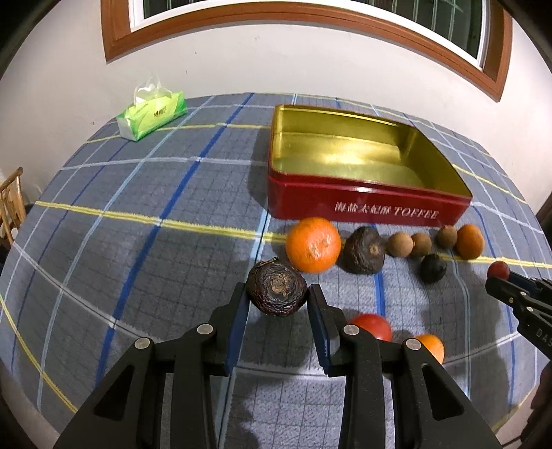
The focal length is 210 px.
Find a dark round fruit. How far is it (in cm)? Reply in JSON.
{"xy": [276, 289], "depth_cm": 10.9}
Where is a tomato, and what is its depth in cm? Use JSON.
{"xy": [376, 325], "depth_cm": 11.4}
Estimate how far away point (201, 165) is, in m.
0.247
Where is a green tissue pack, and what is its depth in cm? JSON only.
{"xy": [156, 106], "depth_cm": 30.2}
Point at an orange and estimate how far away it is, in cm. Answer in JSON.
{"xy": [313, 242], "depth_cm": 14.3}
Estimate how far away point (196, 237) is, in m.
0.181
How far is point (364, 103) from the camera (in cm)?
45.3
